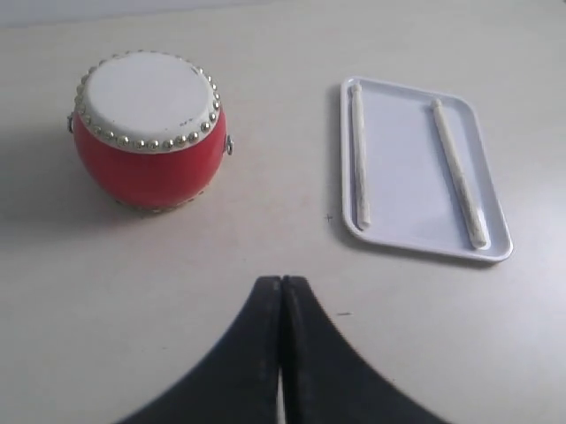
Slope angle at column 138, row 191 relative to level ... 89°
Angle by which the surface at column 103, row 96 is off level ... 0°
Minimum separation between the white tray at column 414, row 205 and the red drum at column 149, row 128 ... 0.131 m
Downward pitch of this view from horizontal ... 55°
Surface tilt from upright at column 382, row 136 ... 90°
